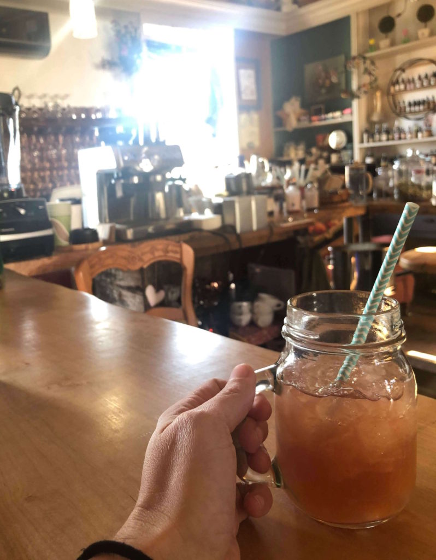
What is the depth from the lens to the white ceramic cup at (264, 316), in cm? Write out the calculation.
Edge pixels: (262, 301), (262, 328)
True span parallel to the image plane ≈ 13.8 cm
Apparent span = 328 - 301 = 27 px
Focal length ≈ 540 px
Depth = focal length × true span / apparent span = 540 × 13.8 / 27 = 276.0 cm
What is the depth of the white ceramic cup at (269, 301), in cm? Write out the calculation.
Edge pixels: (257, 295), (283, 308)
True span parallel to the image plane ≈ 14.8 cm
Apparent span = √((283 - 257)² + (308 - 295)²) = 29 px
Depth = focal length × true span / apparent span = 540 × 14.8 / 29 = 275.6 cm
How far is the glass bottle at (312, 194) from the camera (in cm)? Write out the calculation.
Edge pixels: (311, 182), (311, 210)
True span parallel to the image plane ≈ 17.6 cm
Apparent span = 210 - 182 = 28 px
Depth = focal length × true span / apparent span = 540 × 17.6 / 28 = 339.4 cm
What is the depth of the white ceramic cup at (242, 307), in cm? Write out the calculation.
Edge pixels: (230, 307), (251, 307)
True span parallel to the image plane ≈ 10.7 cm
Apparent span = 251 - 230 = 21 px
Depth = focal length × true span / apparent span = 540 × 10.7 / 21 = 275.1 cm
